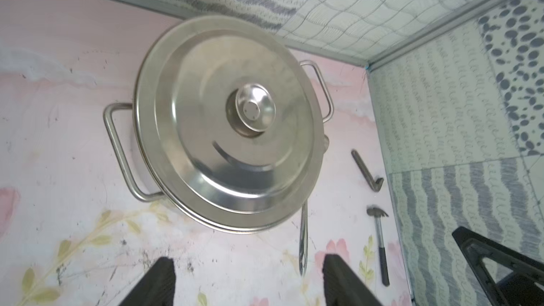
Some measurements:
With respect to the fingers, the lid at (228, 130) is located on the left.
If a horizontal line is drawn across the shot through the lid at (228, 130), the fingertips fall below it.
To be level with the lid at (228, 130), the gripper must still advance 7 in.
